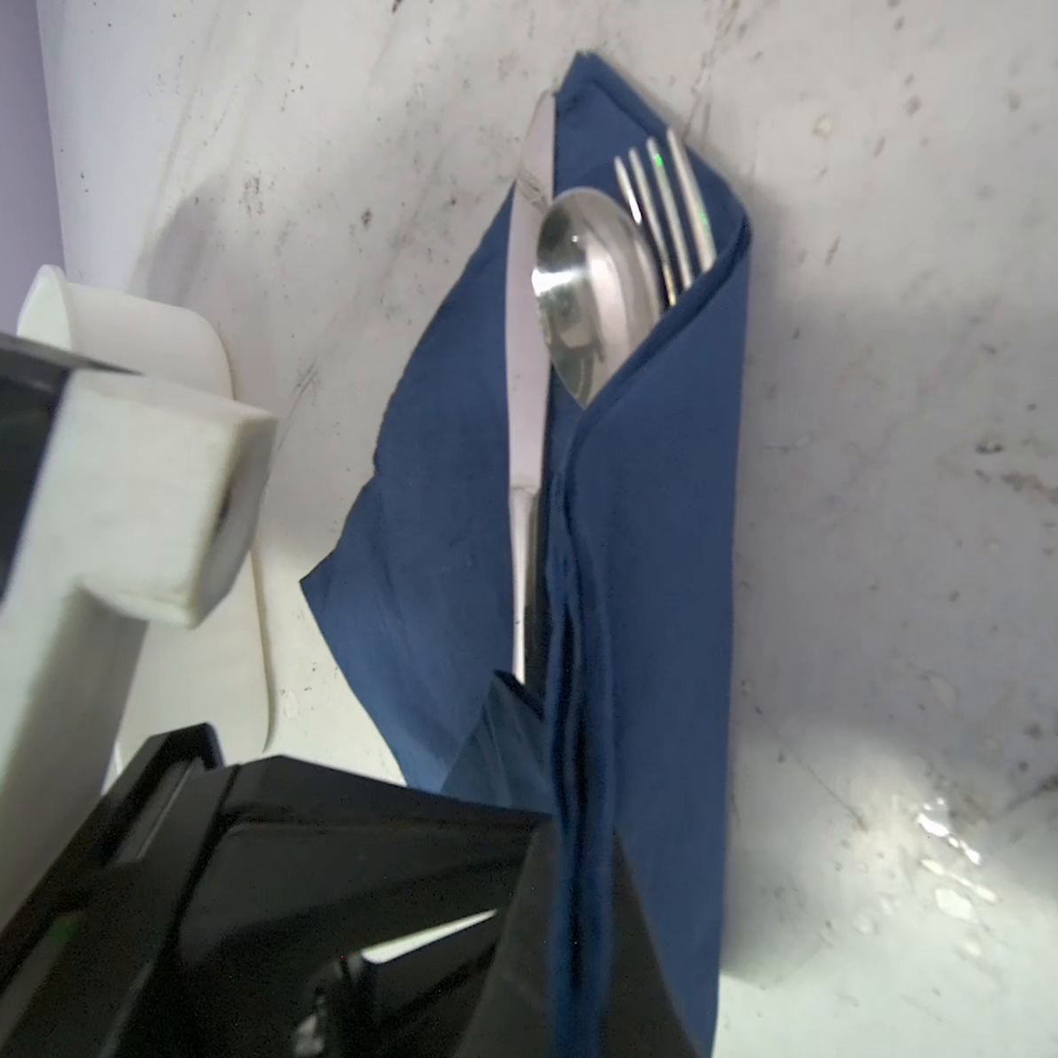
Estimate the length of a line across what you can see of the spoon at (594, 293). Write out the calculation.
Actual span ≈ 2.8 cm
Edge pixels: (537, 306), (657, 281)
Span in the image = √((657 - 537)² + (306 - 281)²) = 123 px
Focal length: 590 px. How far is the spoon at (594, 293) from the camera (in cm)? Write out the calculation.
Distance from the camera = focal length × actual span / span in the image = 590 × 2.8 / 123 = 13.4 cm
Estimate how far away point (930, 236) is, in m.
0.099
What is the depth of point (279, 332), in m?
0.256
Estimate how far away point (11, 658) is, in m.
0.074
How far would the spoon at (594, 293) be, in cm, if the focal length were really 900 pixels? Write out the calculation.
Distance from the camera = focal length × actual span / span in the image = 900 × 2.8 / 123 = 20.5 cm
